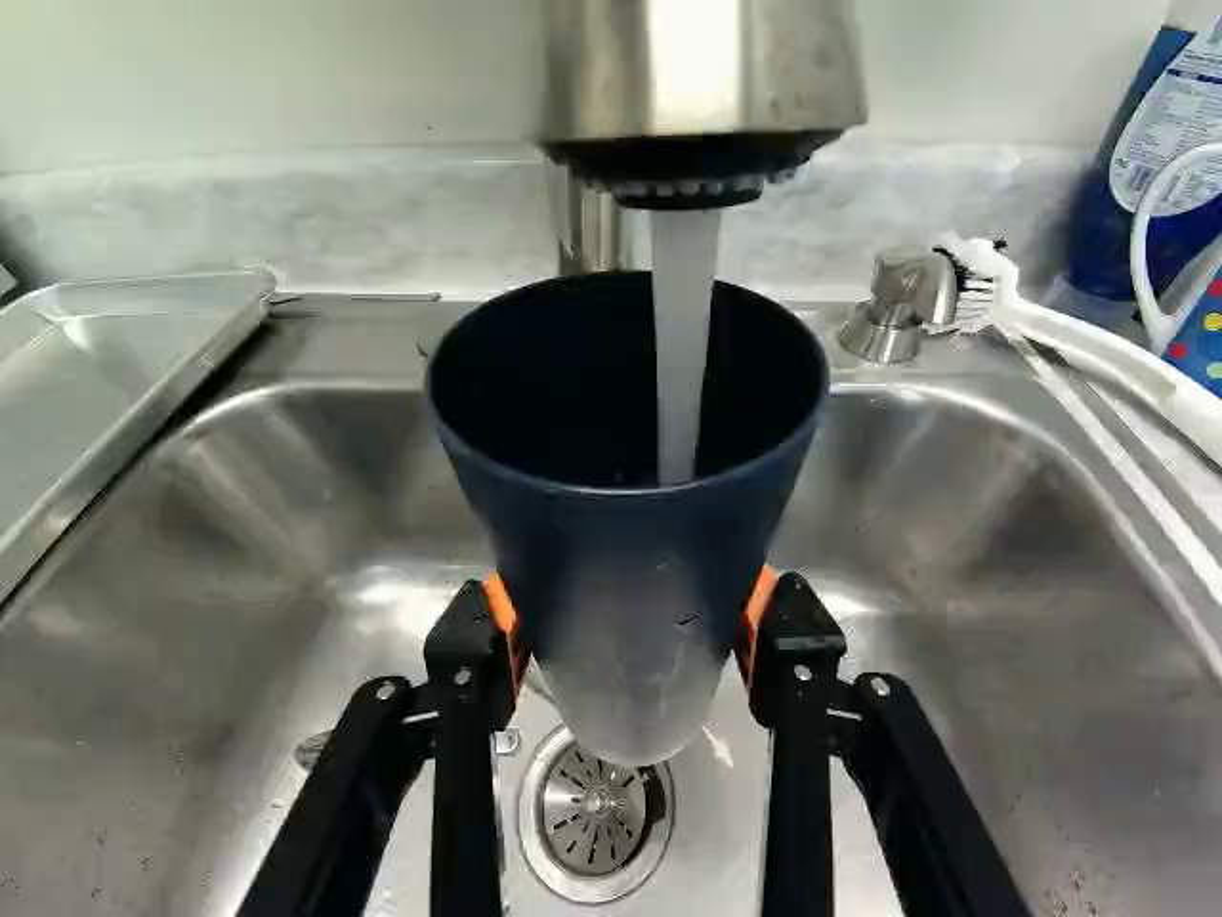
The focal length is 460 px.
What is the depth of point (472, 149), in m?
0.325
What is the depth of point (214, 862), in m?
0.282
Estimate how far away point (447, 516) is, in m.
0.378
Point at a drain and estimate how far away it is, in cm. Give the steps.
Pixel: (594, 812)
Edges: (517, 796), (664, 850)
Size in pixels = √((664 - 517)² + (850 - 796)²) = 157 px
Real size ≈ 11.1 cm
Distance from the camera = focal length · real size / size in pixels = 460 · 11.1 / 157 = 32.5 cm
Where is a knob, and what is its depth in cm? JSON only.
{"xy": [884, 310], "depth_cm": 30.0}
